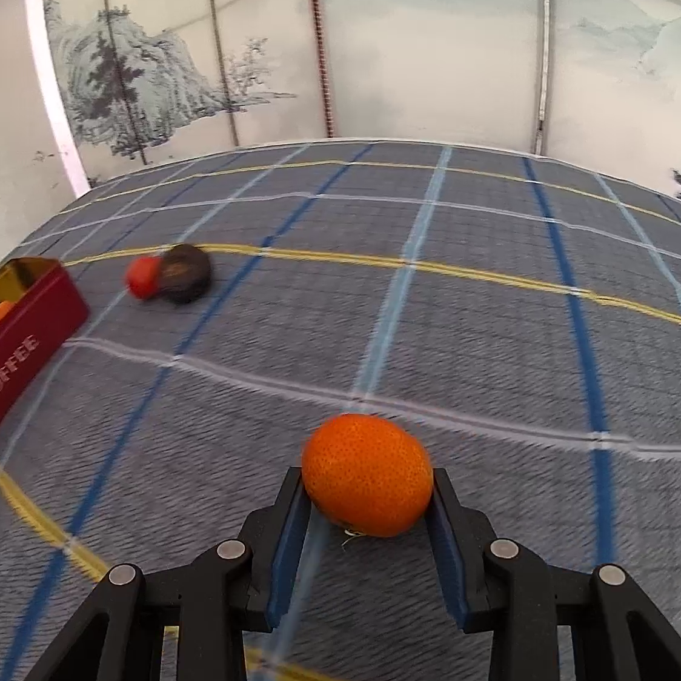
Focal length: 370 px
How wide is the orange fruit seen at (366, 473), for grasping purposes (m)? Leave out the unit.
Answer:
0.04
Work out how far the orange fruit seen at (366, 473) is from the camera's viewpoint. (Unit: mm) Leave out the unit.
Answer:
95
